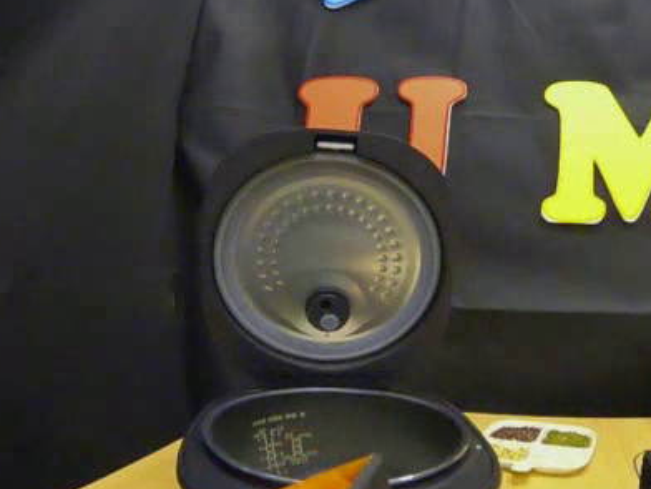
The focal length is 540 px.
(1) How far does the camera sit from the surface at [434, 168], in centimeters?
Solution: About 45.5 centimeters.
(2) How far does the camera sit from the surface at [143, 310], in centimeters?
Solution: About 97.6 centimeters.
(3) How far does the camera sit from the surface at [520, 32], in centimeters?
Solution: About 86.3 centimeters.
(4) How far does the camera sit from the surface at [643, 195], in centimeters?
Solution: About 77.0 centimeters.
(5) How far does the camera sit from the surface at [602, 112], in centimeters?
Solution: About 80.4 centimeters.
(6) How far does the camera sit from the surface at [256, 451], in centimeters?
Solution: About 41.2 centimeters.
